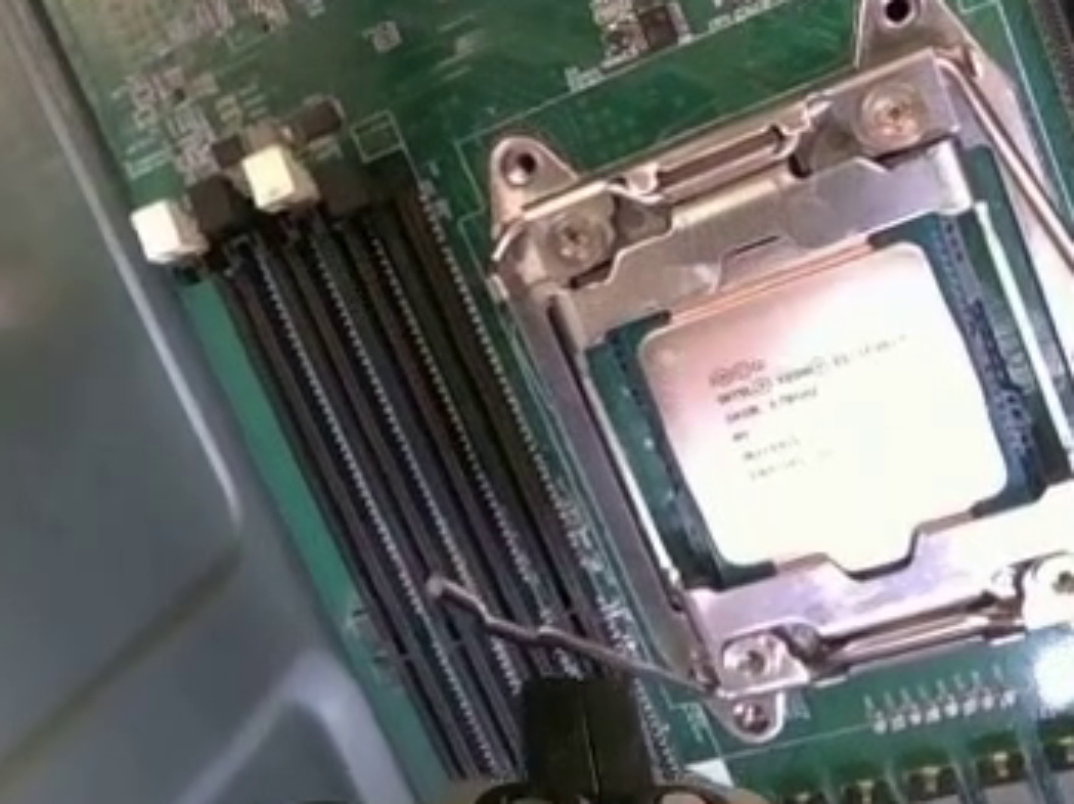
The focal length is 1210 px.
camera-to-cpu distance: 6.7 inches
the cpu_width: 1.7 inches
